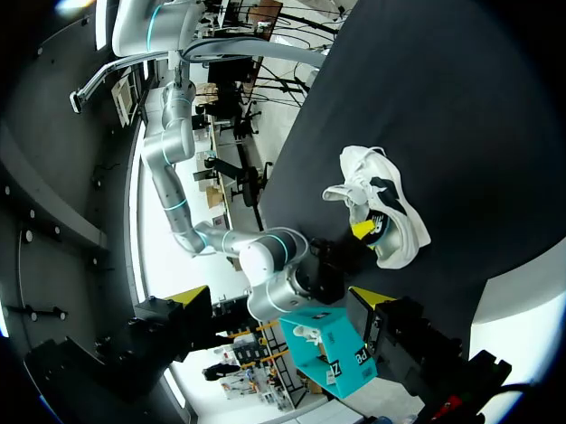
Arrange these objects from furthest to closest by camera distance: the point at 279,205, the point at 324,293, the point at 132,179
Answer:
the point at 132,179 → the point at 279,205 → the point at 324,293

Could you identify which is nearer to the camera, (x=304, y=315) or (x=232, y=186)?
(x=304, y=315)

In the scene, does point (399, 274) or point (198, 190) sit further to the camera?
point (198, 190)

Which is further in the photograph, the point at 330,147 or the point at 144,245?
the point at 144,245

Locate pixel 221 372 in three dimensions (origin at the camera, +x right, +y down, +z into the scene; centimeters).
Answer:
(-80.8, 213.5, 178.5)

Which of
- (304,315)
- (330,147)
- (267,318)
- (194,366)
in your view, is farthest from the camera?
(194,366)

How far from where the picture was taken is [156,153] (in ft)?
1.590

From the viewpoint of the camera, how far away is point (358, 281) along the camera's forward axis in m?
0.502

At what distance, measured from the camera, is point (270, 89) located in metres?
2.475

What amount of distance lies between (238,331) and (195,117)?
14.938 feet

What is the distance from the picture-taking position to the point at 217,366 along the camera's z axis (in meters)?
1.828

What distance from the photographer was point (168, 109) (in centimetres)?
54.2

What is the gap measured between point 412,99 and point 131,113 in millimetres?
4886

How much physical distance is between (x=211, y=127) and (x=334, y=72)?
393.7cm

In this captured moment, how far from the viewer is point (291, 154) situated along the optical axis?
74.6 cm

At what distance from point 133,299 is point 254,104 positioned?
4.025m

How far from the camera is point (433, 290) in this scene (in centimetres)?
27.9

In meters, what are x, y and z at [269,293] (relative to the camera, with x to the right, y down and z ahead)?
(-0.030, 0.188, 0.414)

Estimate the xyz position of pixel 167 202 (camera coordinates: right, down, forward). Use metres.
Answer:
(-0.386, -0.033, 0.558)

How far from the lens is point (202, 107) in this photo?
260.6cm

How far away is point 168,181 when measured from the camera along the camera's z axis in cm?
54.2

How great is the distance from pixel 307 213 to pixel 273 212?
355 mm

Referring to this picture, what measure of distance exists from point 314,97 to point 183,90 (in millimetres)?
529
